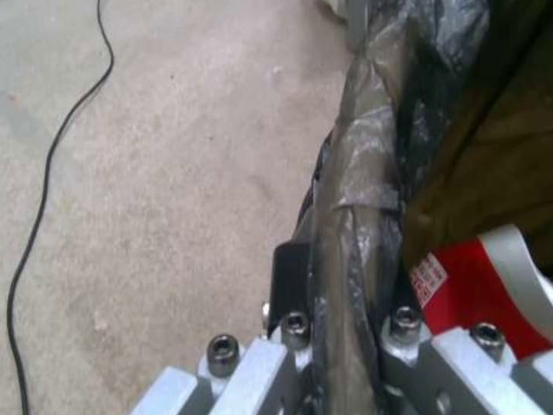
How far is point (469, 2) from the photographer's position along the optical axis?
0.417ft

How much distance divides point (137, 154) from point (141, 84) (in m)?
0.21

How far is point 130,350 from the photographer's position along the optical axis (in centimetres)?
49.8

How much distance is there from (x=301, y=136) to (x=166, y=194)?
0.25m

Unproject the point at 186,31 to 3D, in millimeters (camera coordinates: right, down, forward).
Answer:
(-242, -356, 1039)

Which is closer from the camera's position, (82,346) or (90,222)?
(82,346)

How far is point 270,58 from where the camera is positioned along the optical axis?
0.89 metres

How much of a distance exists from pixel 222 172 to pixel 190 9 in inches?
24.16

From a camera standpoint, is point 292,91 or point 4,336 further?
point 292,91

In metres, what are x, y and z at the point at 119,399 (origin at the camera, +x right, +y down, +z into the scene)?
(-0.190, 0.175, 0.461)

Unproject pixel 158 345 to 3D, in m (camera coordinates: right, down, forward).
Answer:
(-0.153, 0.136, 0.496)

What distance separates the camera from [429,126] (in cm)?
13.3

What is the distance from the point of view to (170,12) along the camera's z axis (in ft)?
3.71

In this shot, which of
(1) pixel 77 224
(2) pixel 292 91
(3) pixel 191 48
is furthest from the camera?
(3) pixel 191 48

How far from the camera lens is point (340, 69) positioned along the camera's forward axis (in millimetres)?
807

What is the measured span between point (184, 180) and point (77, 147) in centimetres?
27.2

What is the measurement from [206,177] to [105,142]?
0.26 meters

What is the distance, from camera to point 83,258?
60.5 centimetres

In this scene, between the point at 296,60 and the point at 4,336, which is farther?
the point at 296,60

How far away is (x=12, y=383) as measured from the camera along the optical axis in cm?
49.5

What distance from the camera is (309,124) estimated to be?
71.7cm

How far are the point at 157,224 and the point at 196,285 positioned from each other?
0.432 ft

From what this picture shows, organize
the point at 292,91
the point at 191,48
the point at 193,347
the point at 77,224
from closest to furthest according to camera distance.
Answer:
the point at 193,347
the point at 77,224
the point at 292,91
the point at 191,48
